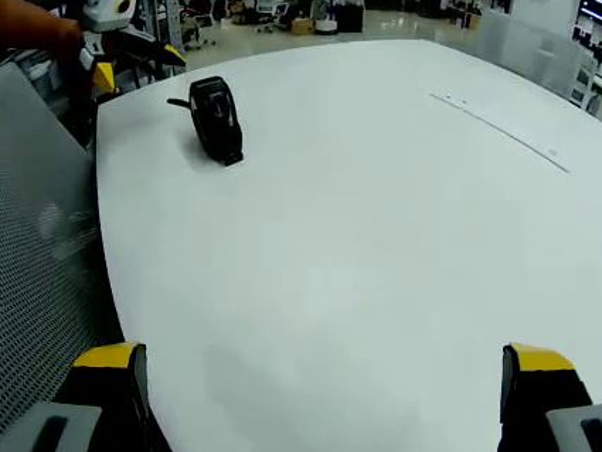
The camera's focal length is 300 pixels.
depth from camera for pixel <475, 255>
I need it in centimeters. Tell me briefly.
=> Looking through the camera, pixel <475, 255> is about 24.2 cm away.
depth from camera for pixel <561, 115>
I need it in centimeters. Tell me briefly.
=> Looking through the camera, pixel <561, 115> is about 53.1 cm away.
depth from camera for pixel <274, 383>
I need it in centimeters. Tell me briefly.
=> Looking through the camera, pixel <274, 383> is about 17.6 cm away.
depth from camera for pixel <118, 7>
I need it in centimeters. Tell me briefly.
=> Looking through the camera, pixel <118, 7> is about 27.5 cm away.
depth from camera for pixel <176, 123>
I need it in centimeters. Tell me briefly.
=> Looking through the camera, pixel <176, 123> is about 42.3 cm away.
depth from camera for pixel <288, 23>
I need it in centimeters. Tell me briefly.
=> Looking through the camera, pixel <288, 23> is about 383.0 cm away.
